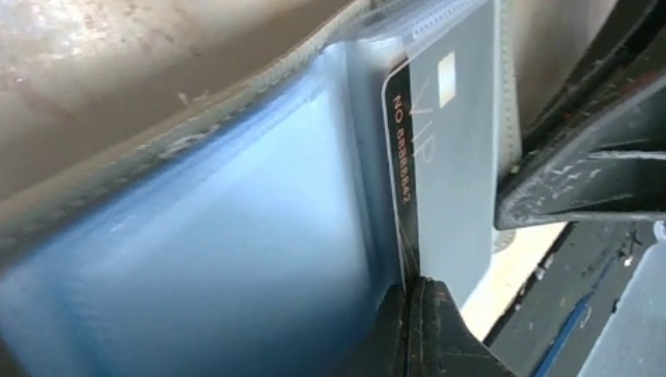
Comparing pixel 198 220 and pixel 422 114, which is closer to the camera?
pixel 198 220

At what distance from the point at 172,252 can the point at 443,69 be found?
74 mm

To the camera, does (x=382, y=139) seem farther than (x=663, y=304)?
No

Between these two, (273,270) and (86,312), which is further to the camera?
(273,270)

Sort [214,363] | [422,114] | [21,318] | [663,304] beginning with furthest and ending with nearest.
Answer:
1. [663,304]
2. [422,114]
3. [214,363]
4. [21,318]

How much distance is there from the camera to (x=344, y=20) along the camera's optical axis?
5.18 inches

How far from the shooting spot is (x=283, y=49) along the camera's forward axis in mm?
126

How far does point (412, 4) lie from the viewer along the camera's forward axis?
0.438 feet

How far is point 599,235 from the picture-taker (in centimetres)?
31.8

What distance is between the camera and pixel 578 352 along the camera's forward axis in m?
0.336

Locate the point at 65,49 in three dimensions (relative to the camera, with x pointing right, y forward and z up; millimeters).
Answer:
(-38, 96, 20)

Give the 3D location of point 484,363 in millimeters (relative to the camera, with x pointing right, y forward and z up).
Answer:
(24, 92, -28)

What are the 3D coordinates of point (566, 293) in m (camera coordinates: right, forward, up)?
(0.122, 0.302, -0.055)

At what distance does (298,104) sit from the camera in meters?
0.118

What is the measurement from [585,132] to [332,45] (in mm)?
96

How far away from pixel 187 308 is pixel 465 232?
90 millimetres

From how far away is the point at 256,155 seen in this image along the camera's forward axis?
0.113m

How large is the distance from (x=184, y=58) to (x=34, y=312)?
4.7 centimetres

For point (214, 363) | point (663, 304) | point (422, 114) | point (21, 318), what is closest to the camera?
point (21, 318)

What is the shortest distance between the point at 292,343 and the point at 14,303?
54 mm

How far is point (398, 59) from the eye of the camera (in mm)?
124

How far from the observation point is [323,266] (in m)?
0.131

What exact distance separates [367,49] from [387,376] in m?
0.064
